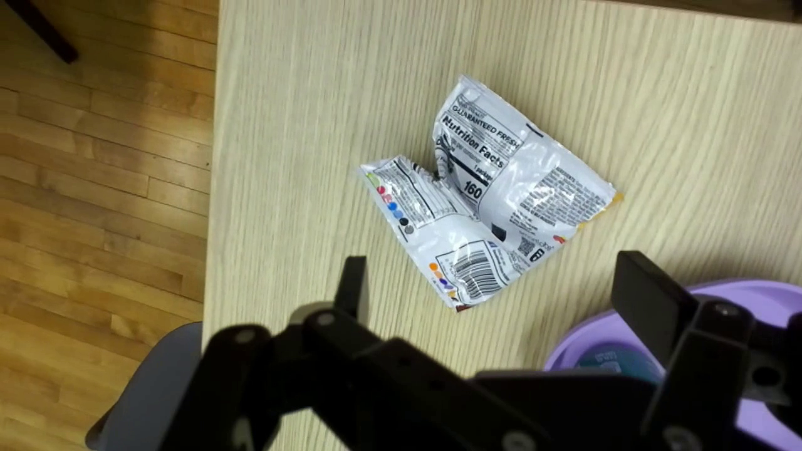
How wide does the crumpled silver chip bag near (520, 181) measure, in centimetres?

roughly 11.0 centimetres

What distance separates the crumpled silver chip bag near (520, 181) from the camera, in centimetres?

It's about 26.9 centimetres away.

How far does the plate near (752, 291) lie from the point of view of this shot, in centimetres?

Around 27.5 centimetres.

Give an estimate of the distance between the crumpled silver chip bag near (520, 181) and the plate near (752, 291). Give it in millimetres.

Somewhere around 156 millimetres.

